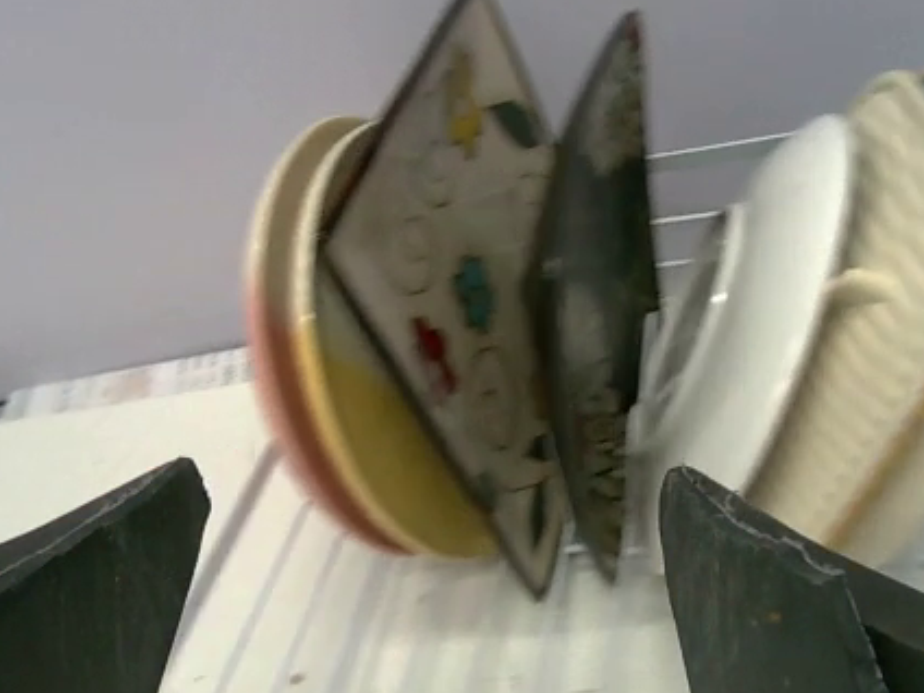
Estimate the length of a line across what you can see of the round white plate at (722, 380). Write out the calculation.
True size: about 17.8 cm
Opposite edges: (649, 550), (823, 115)
Apparent size = sqrt((823 - 649)^2 + (550 - 115)^2) = 469 px
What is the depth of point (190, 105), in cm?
49.0
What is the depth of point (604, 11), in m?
0.442
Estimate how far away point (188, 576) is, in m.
0.145
